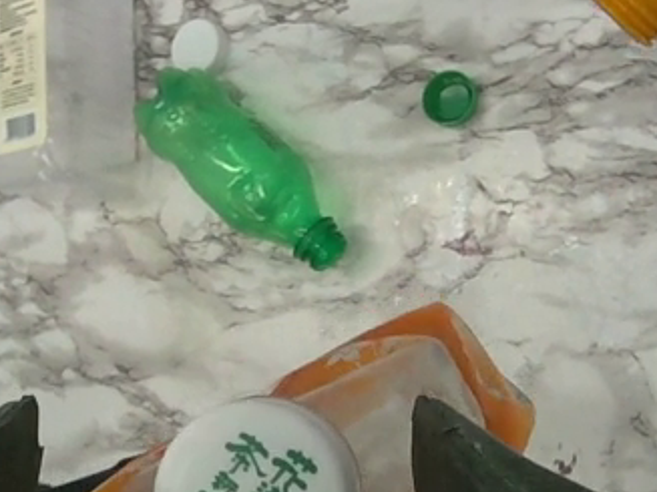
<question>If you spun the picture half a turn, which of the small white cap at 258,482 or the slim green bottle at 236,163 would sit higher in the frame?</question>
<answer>the small white cap</answer>
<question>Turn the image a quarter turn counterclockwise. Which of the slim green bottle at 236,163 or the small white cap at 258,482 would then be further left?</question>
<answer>the slim green bottle</answer>
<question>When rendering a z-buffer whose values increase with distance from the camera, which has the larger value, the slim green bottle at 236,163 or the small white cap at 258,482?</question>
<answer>the slim green bottle</answer>
